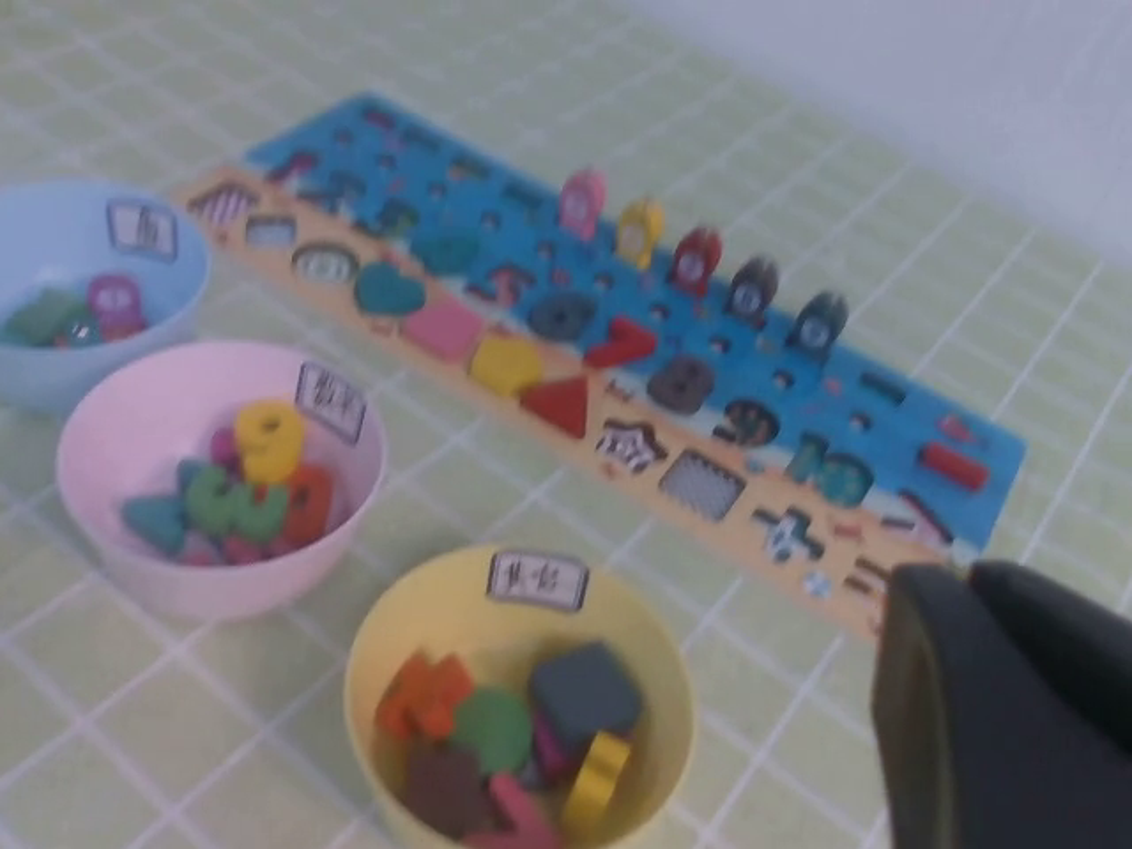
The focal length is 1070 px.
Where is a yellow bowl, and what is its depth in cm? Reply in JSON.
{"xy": [473, 602], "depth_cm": 42.4}
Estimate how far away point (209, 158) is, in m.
0.646
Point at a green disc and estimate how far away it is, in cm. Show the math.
Location: (492, 717)
Edges: (490, 688), (490, 773)
Apparent size = 773 - 688 = 85 px
Physical size ≈ 3.2 cm
Distance = focal length * physical size / apparent size = 1070 * 3.2 / 85 = 40.3 cm
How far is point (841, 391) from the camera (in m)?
0.589
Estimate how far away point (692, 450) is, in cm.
53.6
